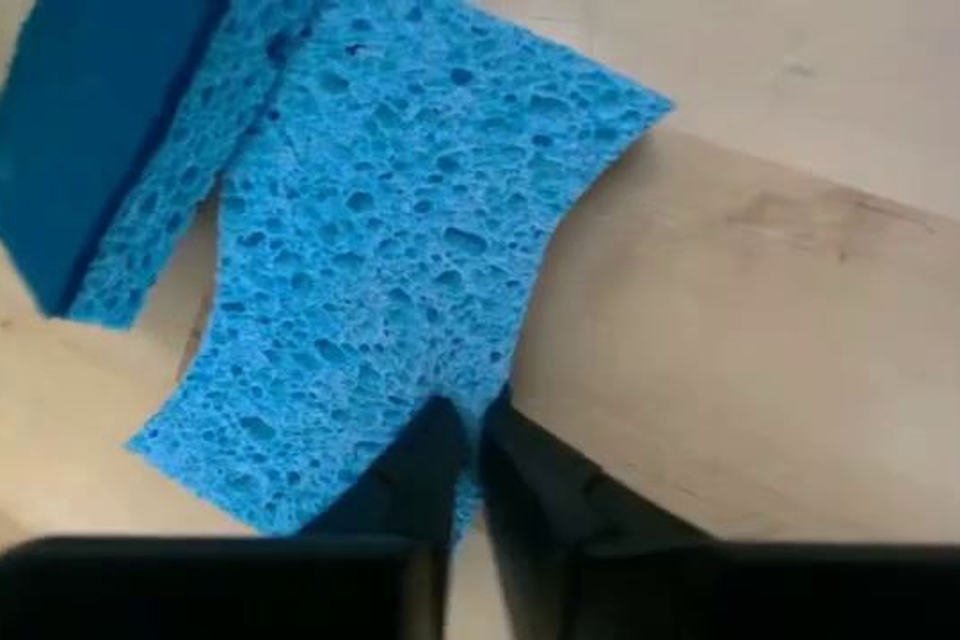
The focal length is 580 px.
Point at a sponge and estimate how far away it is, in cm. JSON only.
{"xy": [432, 139], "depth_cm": 10.0}
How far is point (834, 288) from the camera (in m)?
0.101
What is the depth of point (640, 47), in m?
0.104
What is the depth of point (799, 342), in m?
0.103
